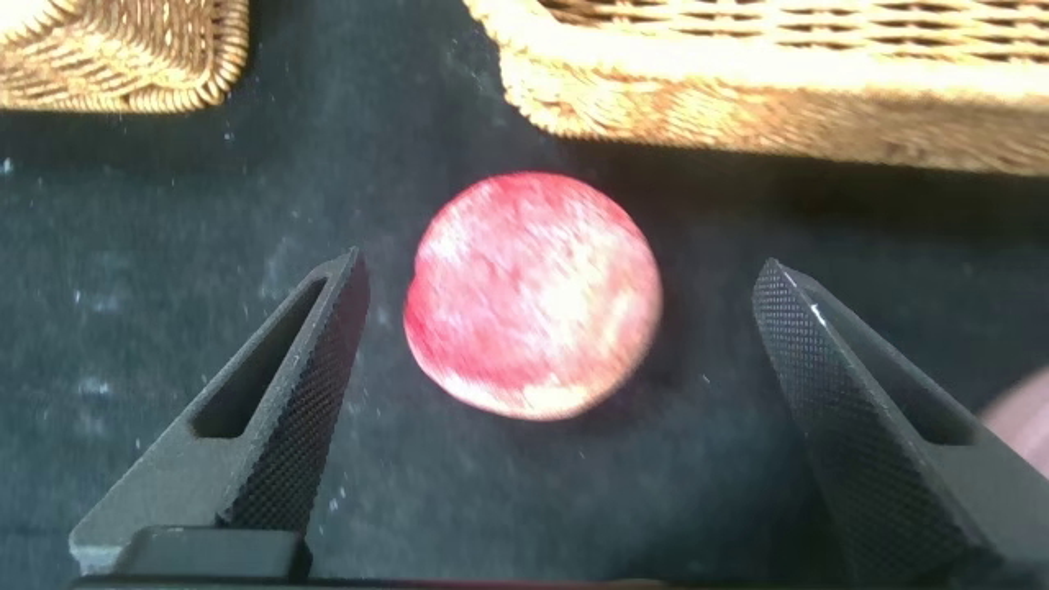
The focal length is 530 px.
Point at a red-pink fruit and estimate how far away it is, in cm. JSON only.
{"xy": [533, 294], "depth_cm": 11.8}
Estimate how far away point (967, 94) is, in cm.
10.6
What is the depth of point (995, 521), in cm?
6.6
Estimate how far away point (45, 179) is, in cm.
20.0
